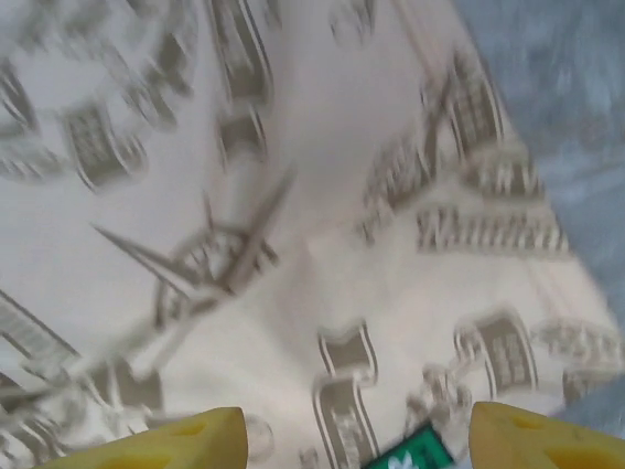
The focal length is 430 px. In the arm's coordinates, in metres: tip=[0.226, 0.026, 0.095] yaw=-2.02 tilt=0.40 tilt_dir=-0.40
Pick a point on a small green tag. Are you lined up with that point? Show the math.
Small green tag: at (408, 461)
Going straight down, the gripper lands at: (362, 341)
Offset right in the picture: about 0.018 m
Offset up in the picture: about -0.053 m
Picture right, in the arm's axes = (cos(yaw), sin(yaw)) = (cos(-2.02), sin(-2.02)) = (-0.434, -0.901)
Picture up, in the arm's axes = (-sin(yaw), cos(yaw)) = (0.901, -0.434)
Move = offset right * picture right + offset up * picture up = 0.018 * (-0.434, -0.901) + (-0.053) * (0.901, -0.434) = (-0.056, 0.007) m
Goal = tip + move = (0.226, 0.026) + (-0.056, 0.007) = (0.170, 0.033) m
Distance to move = sqrt((-0.056)^2 + 0.007^2) = 0.056 m
Lined up (within 0.02 m)? 0.056 >= 0.02, so no
